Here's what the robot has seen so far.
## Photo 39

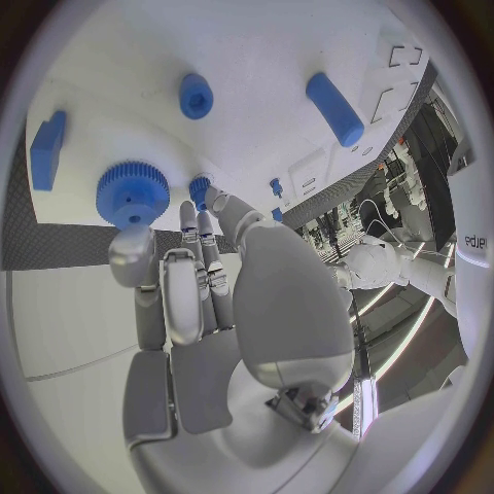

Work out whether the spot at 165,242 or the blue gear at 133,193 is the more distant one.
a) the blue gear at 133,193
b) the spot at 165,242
b
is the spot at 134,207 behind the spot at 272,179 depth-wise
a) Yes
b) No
b
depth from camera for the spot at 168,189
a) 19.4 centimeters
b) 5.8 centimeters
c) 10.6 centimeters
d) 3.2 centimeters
c
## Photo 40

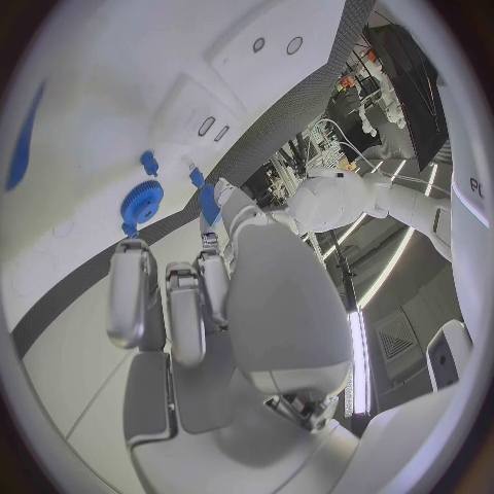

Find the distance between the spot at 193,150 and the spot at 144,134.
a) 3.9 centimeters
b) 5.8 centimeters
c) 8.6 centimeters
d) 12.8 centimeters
c
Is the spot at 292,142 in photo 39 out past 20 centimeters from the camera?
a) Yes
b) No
b
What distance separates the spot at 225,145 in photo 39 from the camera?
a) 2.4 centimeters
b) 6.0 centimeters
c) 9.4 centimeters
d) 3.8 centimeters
c
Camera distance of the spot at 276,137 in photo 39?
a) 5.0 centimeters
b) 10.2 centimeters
b
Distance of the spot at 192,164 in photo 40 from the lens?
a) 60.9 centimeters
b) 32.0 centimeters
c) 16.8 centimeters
c
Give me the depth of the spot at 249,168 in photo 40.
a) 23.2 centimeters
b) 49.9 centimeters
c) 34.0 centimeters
b
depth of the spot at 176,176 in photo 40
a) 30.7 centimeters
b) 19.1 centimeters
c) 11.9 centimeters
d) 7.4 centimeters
b
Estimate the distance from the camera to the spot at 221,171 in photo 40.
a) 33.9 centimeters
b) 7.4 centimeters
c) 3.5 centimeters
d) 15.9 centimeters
a
